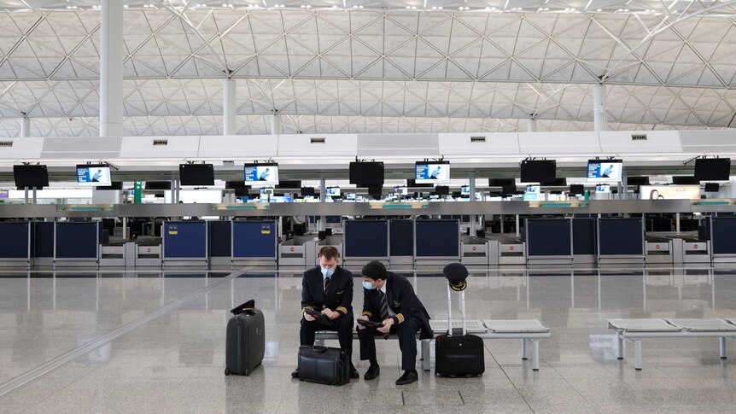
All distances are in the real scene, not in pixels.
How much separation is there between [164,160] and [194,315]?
8874 millimetres

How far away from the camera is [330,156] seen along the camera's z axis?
1605cm

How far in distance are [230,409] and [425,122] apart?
50459 mm

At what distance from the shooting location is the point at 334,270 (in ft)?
19.4

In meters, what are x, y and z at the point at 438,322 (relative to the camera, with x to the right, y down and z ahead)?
(0.85, 1.39, 6.25)

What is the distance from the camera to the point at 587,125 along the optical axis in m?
54.2

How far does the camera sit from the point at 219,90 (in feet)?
135

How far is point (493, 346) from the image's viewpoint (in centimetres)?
670

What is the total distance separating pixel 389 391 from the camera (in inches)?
199

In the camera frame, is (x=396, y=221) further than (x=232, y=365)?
Yes

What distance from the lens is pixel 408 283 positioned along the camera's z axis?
5.82 metres

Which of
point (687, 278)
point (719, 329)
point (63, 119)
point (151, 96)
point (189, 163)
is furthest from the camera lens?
point (63, 119)

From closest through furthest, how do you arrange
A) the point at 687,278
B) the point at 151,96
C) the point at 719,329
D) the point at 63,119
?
the point at 719,329, the point at 687,278, the point at 151,96, the point at 63,119

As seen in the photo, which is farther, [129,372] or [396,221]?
[396,221]

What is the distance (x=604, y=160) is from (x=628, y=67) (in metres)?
19.2

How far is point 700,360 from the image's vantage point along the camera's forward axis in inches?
232

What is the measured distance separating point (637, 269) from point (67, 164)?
1806 cm

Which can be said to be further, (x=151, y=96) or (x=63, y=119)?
(x=63, y=119)

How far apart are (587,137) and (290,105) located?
3059cm

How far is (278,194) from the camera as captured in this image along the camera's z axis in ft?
122

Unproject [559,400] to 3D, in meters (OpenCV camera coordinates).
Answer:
(1.74, 1.76, 4.70)

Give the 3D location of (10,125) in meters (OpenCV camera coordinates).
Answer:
(-35.66, -8.10, 51.75)

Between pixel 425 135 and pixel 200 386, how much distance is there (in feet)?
40.6
